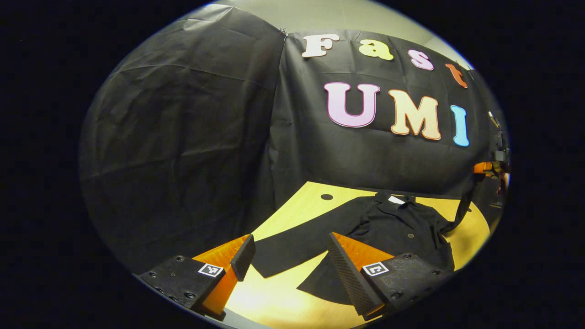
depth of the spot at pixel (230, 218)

63.6 centimeters

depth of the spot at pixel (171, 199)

34.3 centimeters

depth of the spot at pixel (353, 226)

33.4 centimeters

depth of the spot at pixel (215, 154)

50.8 centimeters

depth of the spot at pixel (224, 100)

48.6 centimeters

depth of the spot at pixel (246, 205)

76.8 centimeters

